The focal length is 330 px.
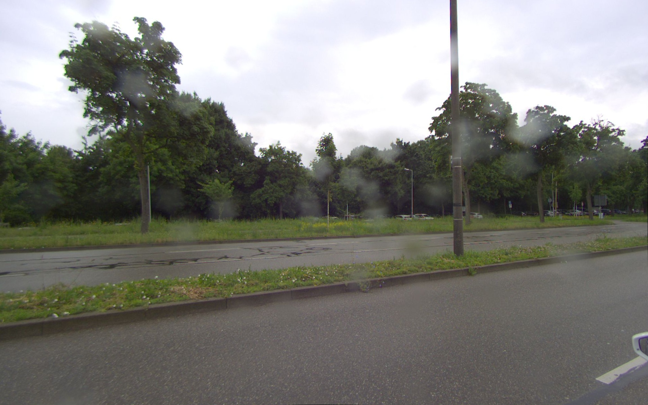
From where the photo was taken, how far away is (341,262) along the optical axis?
7.04 metres

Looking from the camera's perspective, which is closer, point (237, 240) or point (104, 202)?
point (237, 240)

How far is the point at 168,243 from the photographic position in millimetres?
15180

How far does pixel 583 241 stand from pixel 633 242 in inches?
104

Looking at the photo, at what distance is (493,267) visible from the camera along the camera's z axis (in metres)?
7.72

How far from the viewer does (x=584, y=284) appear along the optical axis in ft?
20.6

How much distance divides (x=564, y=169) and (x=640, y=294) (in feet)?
151

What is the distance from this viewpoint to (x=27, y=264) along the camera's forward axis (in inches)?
337

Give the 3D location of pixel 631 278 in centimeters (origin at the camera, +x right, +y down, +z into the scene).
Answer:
(632, 146, 688)

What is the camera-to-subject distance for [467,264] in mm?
7312

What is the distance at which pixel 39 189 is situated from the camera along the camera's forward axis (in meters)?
30.2

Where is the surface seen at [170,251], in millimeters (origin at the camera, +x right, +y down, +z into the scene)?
(-5259, 1522, 11192)

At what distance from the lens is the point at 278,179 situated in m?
38.9

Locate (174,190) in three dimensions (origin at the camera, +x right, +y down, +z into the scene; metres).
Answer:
(-16.24, -1.50, 35.66)

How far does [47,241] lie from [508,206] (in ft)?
268

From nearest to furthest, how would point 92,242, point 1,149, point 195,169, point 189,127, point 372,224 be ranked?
point 92,242 → point 189,127 → point 372,224 → point 1,149 → point 195,169

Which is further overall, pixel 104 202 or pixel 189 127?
pixel 104 202

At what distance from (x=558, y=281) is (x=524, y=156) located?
33441mm

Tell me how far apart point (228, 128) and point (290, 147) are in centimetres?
777

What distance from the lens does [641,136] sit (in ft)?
206

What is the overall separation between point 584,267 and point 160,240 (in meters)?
15.5

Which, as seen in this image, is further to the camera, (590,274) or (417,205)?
(417,205)

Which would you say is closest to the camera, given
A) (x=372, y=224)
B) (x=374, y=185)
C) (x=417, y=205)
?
(x=372, y=224)
